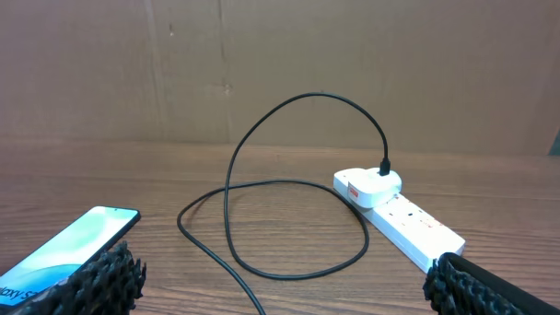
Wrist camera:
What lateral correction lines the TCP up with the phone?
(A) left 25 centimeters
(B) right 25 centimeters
(A)
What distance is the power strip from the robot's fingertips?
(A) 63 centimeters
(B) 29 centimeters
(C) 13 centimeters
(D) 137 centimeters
(B)
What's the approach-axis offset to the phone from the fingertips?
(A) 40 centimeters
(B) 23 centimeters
(B)
